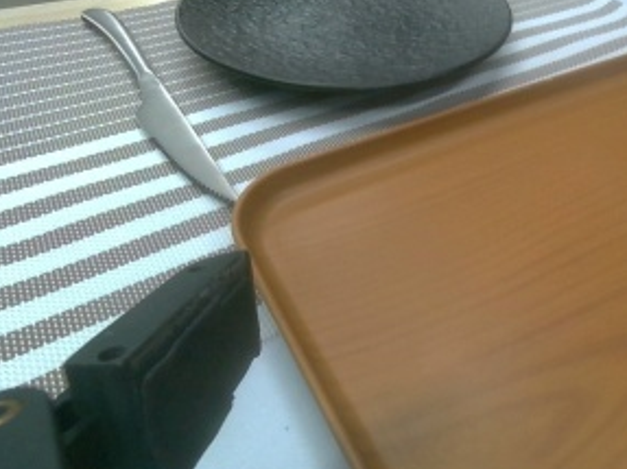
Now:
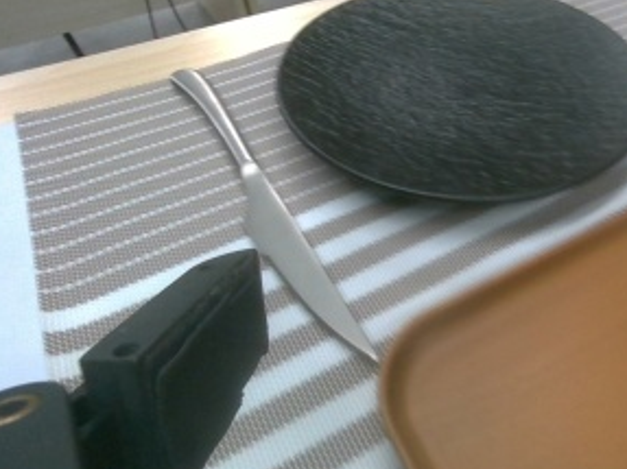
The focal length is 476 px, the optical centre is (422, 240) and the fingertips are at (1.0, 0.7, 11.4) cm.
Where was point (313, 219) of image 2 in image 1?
[203, 116]
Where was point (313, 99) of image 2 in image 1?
[212, 24]
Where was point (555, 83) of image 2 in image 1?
[430, 3]
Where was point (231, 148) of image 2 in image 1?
[132, 65]
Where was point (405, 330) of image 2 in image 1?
[261, 178]
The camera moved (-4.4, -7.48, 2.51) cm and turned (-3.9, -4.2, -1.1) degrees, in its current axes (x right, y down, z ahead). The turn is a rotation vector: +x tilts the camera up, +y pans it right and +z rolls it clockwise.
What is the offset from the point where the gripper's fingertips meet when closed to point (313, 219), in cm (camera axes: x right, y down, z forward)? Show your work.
Match in image 1: (203, 116)
Lens distortion: small
Without the rotation = (203, 116) rotated by (3.9, 4.2, 1.1) degrees = (243, 81)
Parallax in y = 81 − 219 = -138 px
Pixels from centre = 81 − 240 = -159 px
Depth = (focal length × move down − pixels from centre × move ahead) ÷ parallax = (476 × (-7.48) − (-159) × 2.51) ÷ (-138) = (-3560.48 − (-399.09)) ÷ (-138) = -3161.39 ÷ (-138) = 22.9 cm
Right of the camera = (x − centre x) × depth ÷ focal length = (313 − 422) × 22.9 ÷ 476 = -5.2 cm
Down from the camera = (y − centre y) × depth ÷ focal length = (219 − 240) × 22.9 ÷ 476 = -1.0 cm
Offset = (right, down, depth) − fingertips = (-5.2, -1.0, 22.9) − (1.0, 0.7, 11.4) = (-6.2, -1.7, 11.5) cm
Is that point where the fingertips would close? no
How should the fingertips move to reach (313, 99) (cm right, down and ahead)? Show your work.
Match in image 1: (212, 24)
Lens distortion: small
Without the rotation = (212, 24) rotated by (3.9, 4.2, 1.1) degrees = (251, -13)
Parallax in y = -13 − 99 = -112 px
Pixels from centre = -13 − 240 = -253 px
Depth = (focal length × move down − pixels from centre × move ahead) ÷ parallax = (476 × (-7.48) − (-253) × 2.51) ÷ (-112) = (-3560.48 − (-635.03)) ÷ (-112) = -2925.45 ÷ (-112) = 26.1 cm
Right of the camera = (x − centre x) × depth ÷ focal length = (313 − 422) × 26.1 ÷ 476 = -6.0 cm
Down from the camera = (y − centre y) × depth ÷ focal length = (99 − 240) × 26.1 ÷ 476 = -7.7 cm
Offset = (right, down, depth) − fingertips = (-6.0, -7.7, 26.1) − (1.0, 0.7, 11.4) = (-7.0, -8.4, 14.7) cm
Is that point where the fingertips would close? no
